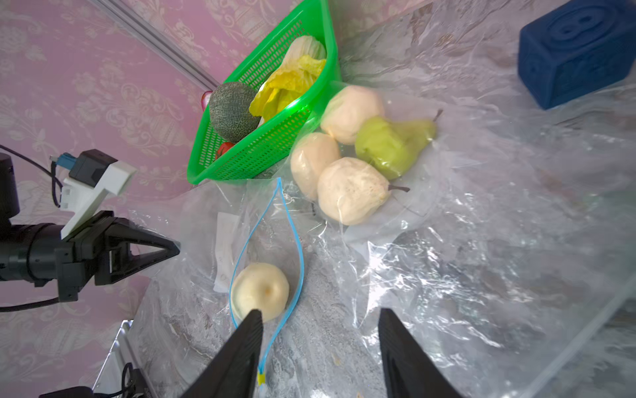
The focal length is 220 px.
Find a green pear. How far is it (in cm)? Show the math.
Position in the image: (389, 144)
Endpoints: (369, 118), (417, 156)
Size in the image = √((417 − 369)² + (156 − 118)²) = 61 px
Actual size ≈ 6.7 cm
Depth = focal length × actual size ÷ size in the image = 220 × 6.7 ÷ 61 = 24.2 cm
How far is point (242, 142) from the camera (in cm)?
35.4
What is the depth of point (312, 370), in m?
0.256
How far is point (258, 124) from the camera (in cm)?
47.3
